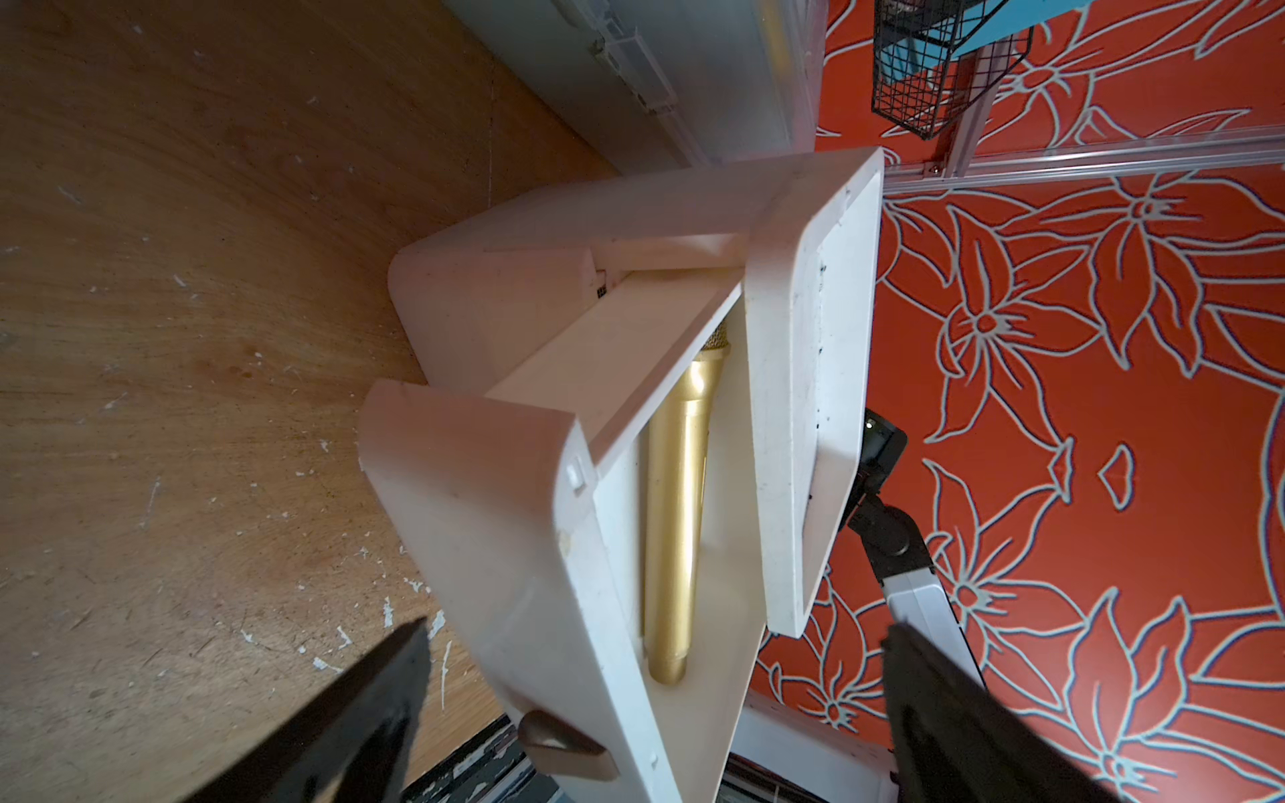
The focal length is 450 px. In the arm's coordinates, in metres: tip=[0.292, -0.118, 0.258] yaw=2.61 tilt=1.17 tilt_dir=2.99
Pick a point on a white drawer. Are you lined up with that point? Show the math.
White drawer: at (502, 466)
Going straight down, the gripper lands at: (147, 484)
Offset right in the picture ~ -0.003 m
Offset up in the picture ~ 0.032 m
Picture right, in the arm's axes = (cos(yaw), sin(yaw)) = (cos(2.61), sin(2.61)) = (-0.862, 0.507)
Picture up, in the arm's axes = (-sin(yaw), cos(yaw)) = (-0.507, -0.862)
Move = offset right * picture right + offset up * picture up = -0.003 * (-0.862, 0.507) + 0.032 * (-0.507, -0.862) = (-0.014, -0.029) m
Goal = tip + move = (0.292, -0.118) + (-0.014, -0.029) = (0.278, -0.147) m
Distance to move = sqrt((-0.014)**2 + (-0.029)**2) = 0.032 m
Lined up (within 0.02 m)? 0.032 >= 0.02, so no
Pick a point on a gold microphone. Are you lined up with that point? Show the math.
Gold microphone: at (680, 422)
Going straight down, the gripper lands at: (147, 484)
Offset right in the picture ~ 0.146 m
Offset up in the picture ~ 0.015 m
Picture right, in the arm's axes = (cos(yaw), sin(yaw)) = (cos(2.61), sin(2.61)) = (-0.862, 0.507)
Picture up, in the arm's axes = (-sin(yaw), cos(yaw)) = (-0.507, -0.862)
Move = offset right * picture right + offset up * picture up = 0.146 * (-0.862, 0.507) + 0.015 * (-0.507, -0.862) = (-0.133, 0.061) m
Goal = tip + move = (0.292, -0.118) + (-0.133, 0.061) = (0.159, -0.057) m
Distance to move = sqrt((-0.133)**2 + 0.061**2) = 0.146 m
Lined up (within 0.02 m)? 0.146 >= 0.02, so no
